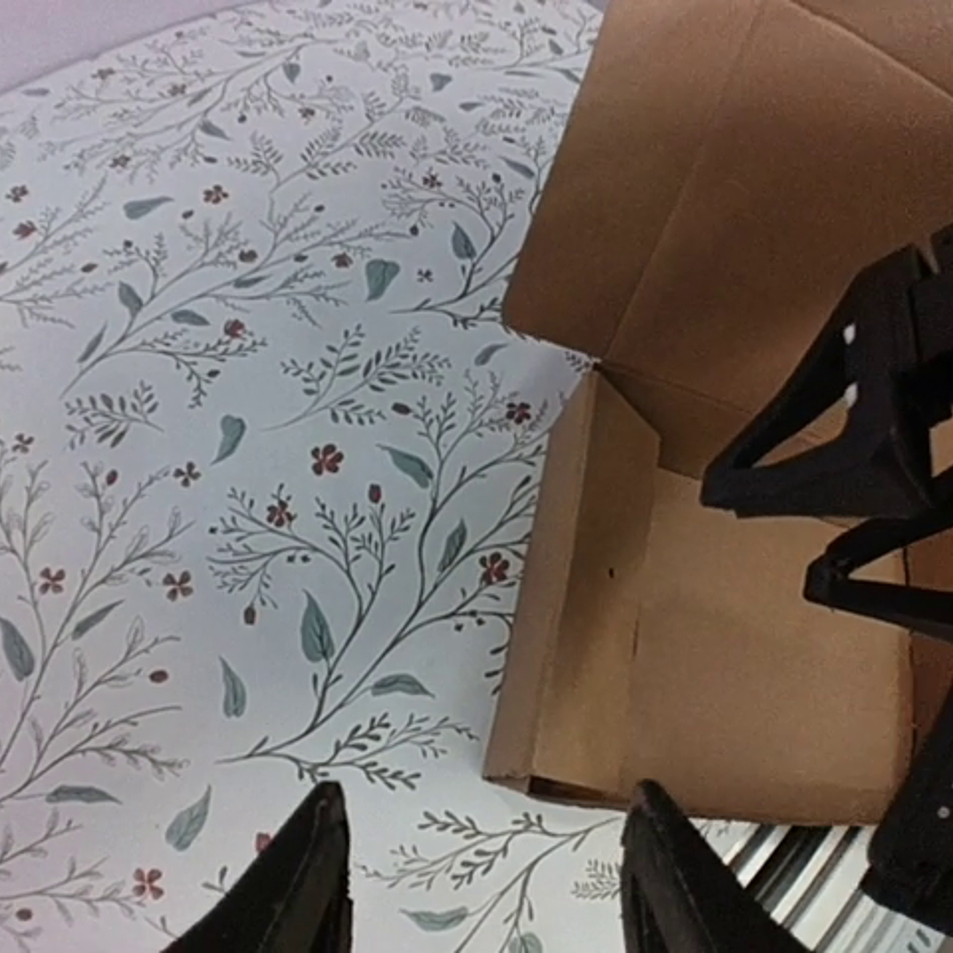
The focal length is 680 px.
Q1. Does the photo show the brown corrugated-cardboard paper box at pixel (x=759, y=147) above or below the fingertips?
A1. Above

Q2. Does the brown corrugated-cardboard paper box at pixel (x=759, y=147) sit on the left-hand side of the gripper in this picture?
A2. No

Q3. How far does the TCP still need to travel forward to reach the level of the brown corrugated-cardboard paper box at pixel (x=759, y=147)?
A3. 198 millimetres

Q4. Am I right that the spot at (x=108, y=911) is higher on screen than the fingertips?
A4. No

